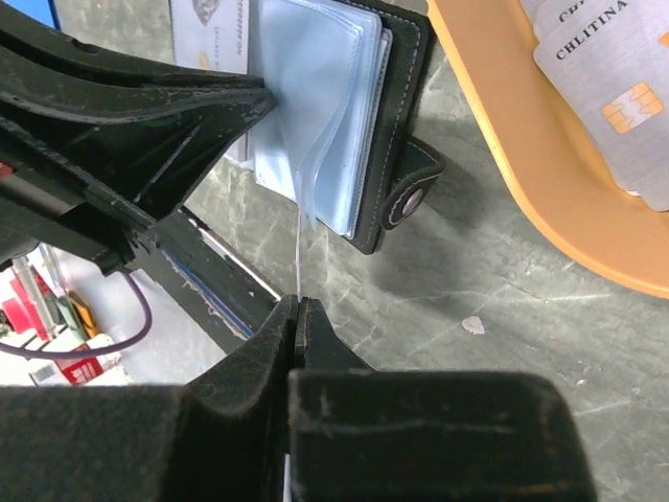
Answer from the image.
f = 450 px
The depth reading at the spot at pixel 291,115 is 202 millimeters.
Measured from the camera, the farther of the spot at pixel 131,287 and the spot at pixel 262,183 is the spot at pixel 131,287.
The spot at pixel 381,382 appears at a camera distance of 33 millimeters.
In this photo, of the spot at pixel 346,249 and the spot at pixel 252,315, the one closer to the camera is the spot at pixel 346,249.
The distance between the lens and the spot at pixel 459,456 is 30 millimeters.
